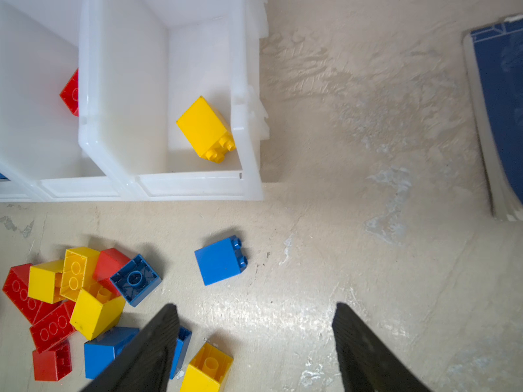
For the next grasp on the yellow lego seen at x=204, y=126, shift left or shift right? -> Confirmed: left.
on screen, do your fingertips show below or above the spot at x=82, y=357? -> In the picture, the fingertips are above the spot at x=82, y=357.
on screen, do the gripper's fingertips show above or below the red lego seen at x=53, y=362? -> The gripper's fingertips appear above the red lego seen at x=53, y=362 in the image.
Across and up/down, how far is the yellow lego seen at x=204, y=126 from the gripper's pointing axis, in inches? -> The sideways and vertical offset from the gripper's axis to the yellow lego seen at x=204, y=126 is 1.6 in left and 2.0 in up.
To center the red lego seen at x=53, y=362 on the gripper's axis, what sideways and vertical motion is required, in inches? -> The sideways and vertical offset from the gripper's axis to the red lego seen at x=53, y=362 is 9.1 in left and 7.5 in down.
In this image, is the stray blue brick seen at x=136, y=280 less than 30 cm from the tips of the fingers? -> Yes.
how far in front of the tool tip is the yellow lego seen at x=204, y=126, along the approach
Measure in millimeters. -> Roughly 128 mm ahead of the tips.
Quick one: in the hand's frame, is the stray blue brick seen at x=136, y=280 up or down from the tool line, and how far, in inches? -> For the arm to point straight at the stray blue brick seen at x=136, y=280, its up/down shift in gripper coordinates is 3.5 in down.
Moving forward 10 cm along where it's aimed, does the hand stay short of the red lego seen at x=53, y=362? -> No.
